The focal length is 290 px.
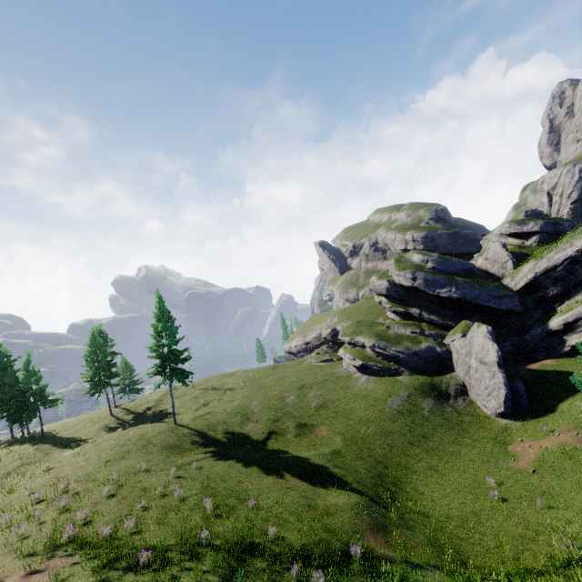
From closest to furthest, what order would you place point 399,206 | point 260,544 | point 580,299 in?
point 260,544
point 580,299
point 399,206

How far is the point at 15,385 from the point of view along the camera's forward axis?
3675 cm

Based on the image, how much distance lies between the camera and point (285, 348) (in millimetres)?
65000

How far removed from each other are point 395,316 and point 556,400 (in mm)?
20278

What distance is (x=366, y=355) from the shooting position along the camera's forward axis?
131 ft

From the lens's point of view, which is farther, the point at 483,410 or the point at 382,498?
the point at 483,410

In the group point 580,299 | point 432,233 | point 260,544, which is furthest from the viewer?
point 432,233

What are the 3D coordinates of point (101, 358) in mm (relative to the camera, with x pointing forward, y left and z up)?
(43031, 28038, -10018)

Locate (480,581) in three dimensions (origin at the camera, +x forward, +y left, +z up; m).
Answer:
(13.48, -8.79, -13.46)

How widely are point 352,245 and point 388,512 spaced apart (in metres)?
63.2

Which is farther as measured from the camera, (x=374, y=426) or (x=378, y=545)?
(x=374, y=426)

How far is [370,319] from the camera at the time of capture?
1933 inches

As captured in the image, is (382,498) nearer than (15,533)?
No

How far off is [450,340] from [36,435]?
1980 inches

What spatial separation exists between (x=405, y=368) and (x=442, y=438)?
10.4 metres

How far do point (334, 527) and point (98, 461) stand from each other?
2130 cm

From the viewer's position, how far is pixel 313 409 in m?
34.6

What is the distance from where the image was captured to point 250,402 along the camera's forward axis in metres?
38.0

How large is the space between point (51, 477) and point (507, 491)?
34.7 metres

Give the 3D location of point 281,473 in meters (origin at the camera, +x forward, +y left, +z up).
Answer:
(23.23, 0.76, -14.56)

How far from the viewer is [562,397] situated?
2642 centimetres

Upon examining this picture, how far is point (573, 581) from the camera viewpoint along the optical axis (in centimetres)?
1307

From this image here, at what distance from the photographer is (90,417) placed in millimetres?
44094
